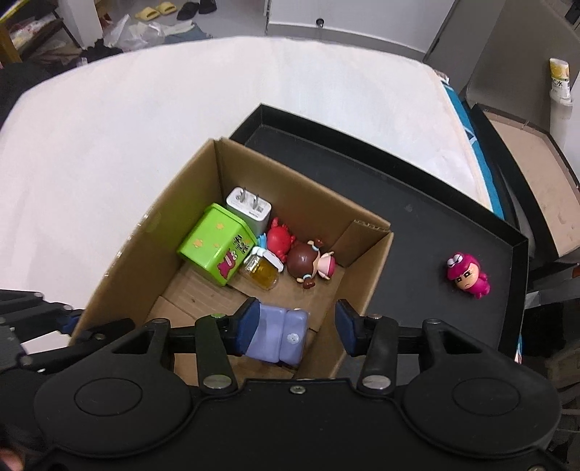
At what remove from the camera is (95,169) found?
266mm

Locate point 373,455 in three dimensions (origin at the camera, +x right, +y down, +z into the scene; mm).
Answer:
(13, 38, 35)

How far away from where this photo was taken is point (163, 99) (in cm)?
31.5

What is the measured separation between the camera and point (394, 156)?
0.282 meters

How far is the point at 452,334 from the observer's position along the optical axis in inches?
2.98

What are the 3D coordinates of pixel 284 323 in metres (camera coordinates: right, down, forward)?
(-0.010, 0.060, 0.189)

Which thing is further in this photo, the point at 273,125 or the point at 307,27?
the point at 307,27

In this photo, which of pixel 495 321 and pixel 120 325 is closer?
pixel 120 325

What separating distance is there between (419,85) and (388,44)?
3.668 ft

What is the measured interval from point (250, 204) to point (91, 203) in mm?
210

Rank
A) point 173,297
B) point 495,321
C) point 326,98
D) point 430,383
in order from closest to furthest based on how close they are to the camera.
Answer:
point 430,383 → point 173,297 → point 495,321 → point 326,98

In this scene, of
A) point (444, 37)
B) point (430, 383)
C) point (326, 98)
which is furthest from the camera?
point (444, 37)

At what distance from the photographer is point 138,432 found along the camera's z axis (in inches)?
1.37

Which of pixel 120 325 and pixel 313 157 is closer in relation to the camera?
pixel 120 325

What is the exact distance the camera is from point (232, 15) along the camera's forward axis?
3.708 ft

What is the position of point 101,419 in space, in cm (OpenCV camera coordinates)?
(-4.0, 3.7, 3.5)

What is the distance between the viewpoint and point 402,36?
42.05 inches

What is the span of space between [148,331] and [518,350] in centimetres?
40.1

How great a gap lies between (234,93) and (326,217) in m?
0.251

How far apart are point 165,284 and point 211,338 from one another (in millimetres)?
164

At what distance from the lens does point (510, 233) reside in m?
0.281

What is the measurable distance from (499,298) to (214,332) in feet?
1.133

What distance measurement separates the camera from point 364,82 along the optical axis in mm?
371
